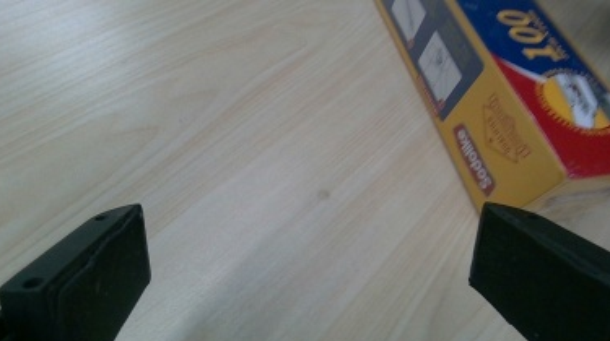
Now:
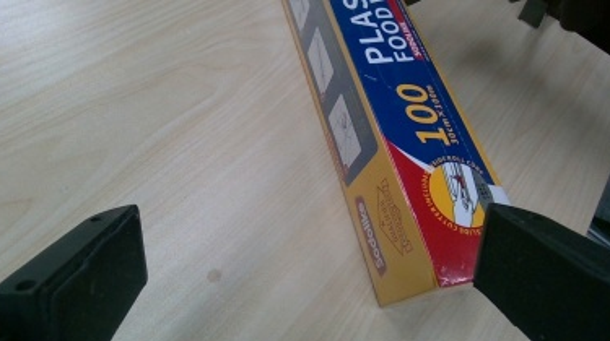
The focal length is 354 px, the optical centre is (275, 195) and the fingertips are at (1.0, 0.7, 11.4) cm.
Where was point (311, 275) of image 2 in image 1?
[415, 198]
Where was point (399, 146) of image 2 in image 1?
[509, 60]
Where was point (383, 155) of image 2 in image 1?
[490, 71]
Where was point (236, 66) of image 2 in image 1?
[323, 23]
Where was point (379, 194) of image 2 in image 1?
[486, 111]
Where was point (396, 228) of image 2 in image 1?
[508, 138]
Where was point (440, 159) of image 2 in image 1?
[552, 71]
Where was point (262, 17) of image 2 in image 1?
out of view
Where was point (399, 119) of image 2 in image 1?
[504, 40]
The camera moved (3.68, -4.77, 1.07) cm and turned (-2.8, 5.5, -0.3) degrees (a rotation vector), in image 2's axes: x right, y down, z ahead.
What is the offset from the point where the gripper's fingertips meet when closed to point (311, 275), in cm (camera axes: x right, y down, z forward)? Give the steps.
Match in image 1: (415, 198)
Lens distortion: small
With the camera's turn undone = (415, 198) rotated by (2.8, -5.5, 0.3) degrees = (377, 181)
Parallax in y = 181 - 275 = -94 px
Pixels from centre = 181 - 195 = -14 px
Depth = (focal length * move down - pixels from centre * move ahead) / parallax = (354 * (-4.77) - (-14) * 1.07) / (-94) = (-1688.58 - (-14.98)) / (-94) = -1673.6 / (-94) = 17.8 cm
Right of the camera = (x - centre x) * depth / focal length = (311 - 275) * 17.8 / 354 = 1.8 cm
Down from the camera = (y - centre y) * depth / focal length = (275 - 195) * 17.8 / 354 = 4.0 cm
From the fingertips = (right, down, depth) - fingertips = (1.8, 4.0, 17.8) - (1.0, 0.7, 11.4) = (0.8, 3.3, 6.4) cm
Between the fingers? no
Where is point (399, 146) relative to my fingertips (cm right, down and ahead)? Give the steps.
Match in image 1: (509, 60)
Lens distortion: small
With the camera's turn undone = (509, 60) rotated by (2.8, -5.5, 0.3) degrees = (468, 49)
Parallax in y = 49 - 146 = -97 px
Pixels from centre = 49 - 195 = -146 px
Depth = (focal length * move down - pixels from centre * move ahead) / parallax = (354 * (-4.77) - (-146) * 1.07) / (-97) = (-1688.58 - (-156.22)) / (-97) = -1532.36 / (-97) = 15.8 cm
Right of the camera = (x - centre x) * depth / focal length = (399 - 275) * 15.8 / 354 = 5.5 cm
Down from the camera = (y - centre y) * depth / focal length = (146 - 195) * 15.8 / 354 = -2.2 cm
From the fingertips = (right, down, depth) - fingertips = (5.5, -2.2, 15.8) - (1.0, 0.7, 11.4) = (4.5, -2.9, 4.4) cm
Between the fingers? no
